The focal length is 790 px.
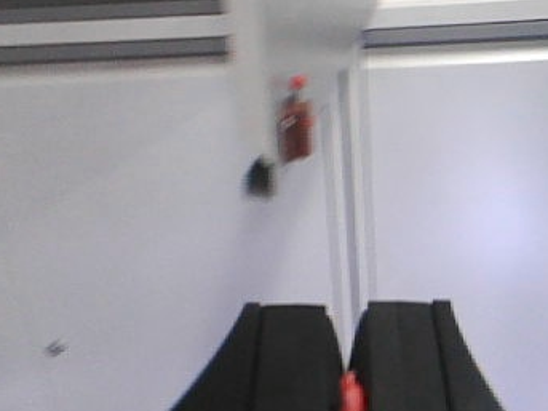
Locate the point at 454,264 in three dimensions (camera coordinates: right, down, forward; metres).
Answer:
(0.223, 0.074, 0.969)

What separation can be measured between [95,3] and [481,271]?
1.805 feet

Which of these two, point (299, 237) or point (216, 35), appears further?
point (299, 237)

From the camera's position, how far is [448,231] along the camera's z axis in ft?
3.103

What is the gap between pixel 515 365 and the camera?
1038mm

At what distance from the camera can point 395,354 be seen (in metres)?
0.099

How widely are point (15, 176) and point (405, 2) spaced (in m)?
0.505

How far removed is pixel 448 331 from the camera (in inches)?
4.13

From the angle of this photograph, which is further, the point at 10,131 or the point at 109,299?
the point at 109,299

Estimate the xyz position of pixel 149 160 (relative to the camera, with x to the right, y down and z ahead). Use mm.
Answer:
(-146, -53, 944)

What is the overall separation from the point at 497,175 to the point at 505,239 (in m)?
0.089

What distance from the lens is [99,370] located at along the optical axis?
1.120 m

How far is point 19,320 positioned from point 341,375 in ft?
3.466

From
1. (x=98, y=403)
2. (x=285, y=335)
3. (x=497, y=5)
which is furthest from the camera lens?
(x=98, y=403)

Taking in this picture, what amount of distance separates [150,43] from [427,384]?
81.8cm

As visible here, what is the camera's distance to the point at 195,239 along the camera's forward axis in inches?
39.05

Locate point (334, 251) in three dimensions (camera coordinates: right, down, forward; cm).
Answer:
(7.5, 5.7, 97.6)

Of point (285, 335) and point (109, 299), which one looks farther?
point (109, 299)

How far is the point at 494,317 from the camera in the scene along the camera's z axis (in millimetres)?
1003

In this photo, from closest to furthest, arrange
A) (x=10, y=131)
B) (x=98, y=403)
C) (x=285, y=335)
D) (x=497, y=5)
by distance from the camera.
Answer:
(x=285, y=335) → (x=497, y=5) → (x=10, y=131) → (x=98, y=403)

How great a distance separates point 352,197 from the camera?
3.066ft

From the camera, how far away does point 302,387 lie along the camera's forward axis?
0.096 metres

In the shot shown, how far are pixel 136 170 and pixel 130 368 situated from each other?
0.309 meters
